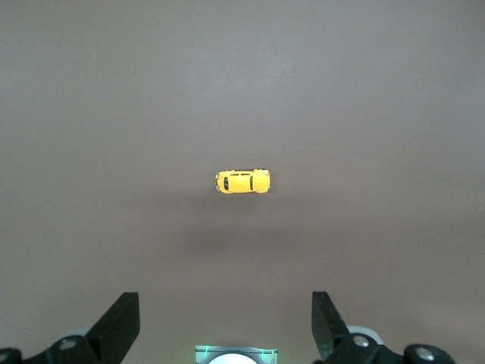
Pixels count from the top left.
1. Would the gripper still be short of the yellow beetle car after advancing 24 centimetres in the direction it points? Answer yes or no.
Yes.
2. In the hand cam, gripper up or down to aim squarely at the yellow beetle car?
Up.
